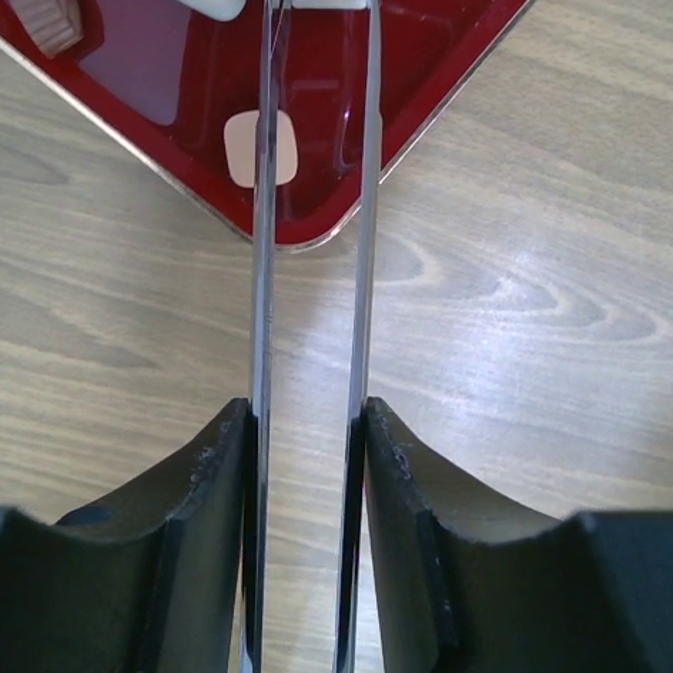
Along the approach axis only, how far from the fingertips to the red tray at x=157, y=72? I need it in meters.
0.135 m
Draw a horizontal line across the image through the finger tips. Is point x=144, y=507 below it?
yes
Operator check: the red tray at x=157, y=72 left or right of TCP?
left
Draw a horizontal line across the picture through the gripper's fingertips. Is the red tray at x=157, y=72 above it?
yes
